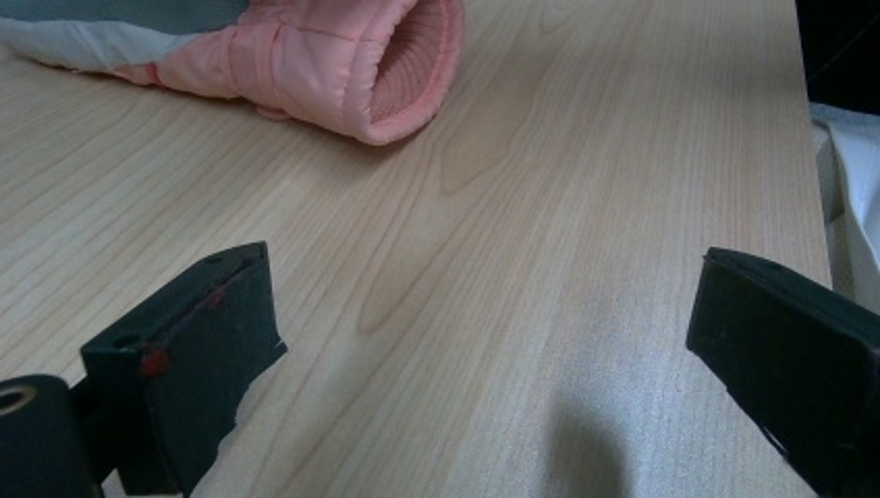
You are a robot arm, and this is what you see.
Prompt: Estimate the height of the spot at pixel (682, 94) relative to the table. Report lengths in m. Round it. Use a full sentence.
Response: The spot at pixel (682, 94) is 0.00 meters above the table.

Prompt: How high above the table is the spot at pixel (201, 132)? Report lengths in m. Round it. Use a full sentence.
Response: Relative to the table, the height of the spot at pixel (201, 132) is 0.00 meters.

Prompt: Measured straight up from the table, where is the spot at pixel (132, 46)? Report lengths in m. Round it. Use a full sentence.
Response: Relative to the table, the height of the spot at pixel (132, 46) is 0.02 meters.

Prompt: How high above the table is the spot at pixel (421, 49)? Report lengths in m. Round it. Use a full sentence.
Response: Measured up from the table, the spot at pixel (421, 49) is at 0.02 meters.

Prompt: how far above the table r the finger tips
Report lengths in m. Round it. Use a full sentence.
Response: To bring its tips level with the table, the hand must descend 0.02 meters.

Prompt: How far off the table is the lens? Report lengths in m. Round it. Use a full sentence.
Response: The camera is 0.11 meters above the table.

